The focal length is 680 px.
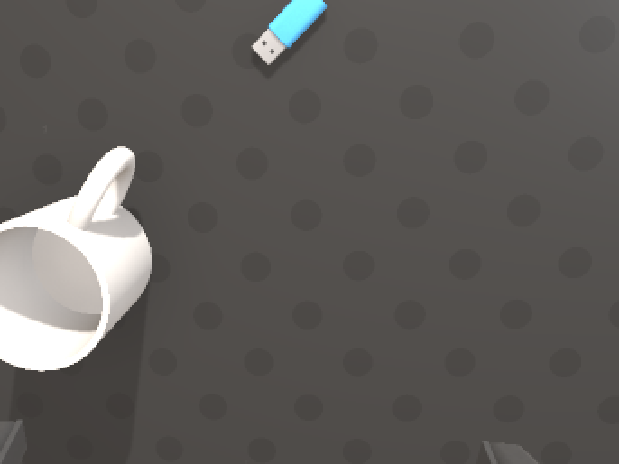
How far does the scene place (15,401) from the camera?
1.255ft

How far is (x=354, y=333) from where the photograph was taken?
1.224ft

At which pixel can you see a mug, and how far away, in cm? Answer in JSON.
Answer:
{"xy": [51, 280], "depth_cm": 36.5}

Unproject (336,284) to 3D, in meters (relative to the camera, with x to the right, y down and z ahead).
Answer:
(0.014, 0.029, 0.368)

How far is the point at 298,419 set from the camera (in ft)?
1.256

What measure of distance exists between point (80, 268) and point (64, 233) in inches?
3.38

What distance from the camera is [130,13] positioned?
344mm

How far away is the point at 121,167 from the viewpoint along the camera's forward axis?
0.301m

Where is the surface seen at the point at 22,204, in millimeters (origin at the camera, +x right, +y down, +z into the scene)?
(-156, -15, 361)

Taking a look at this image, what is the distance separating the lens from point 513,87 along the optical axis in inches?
13.77

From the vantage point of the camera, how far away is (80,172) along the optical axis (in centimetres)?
35.8

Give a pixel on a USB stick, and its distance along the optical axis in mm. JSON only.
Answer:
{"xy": [289, 26], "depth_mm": 337}

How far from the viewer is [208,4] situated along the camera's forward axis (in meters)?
0.343
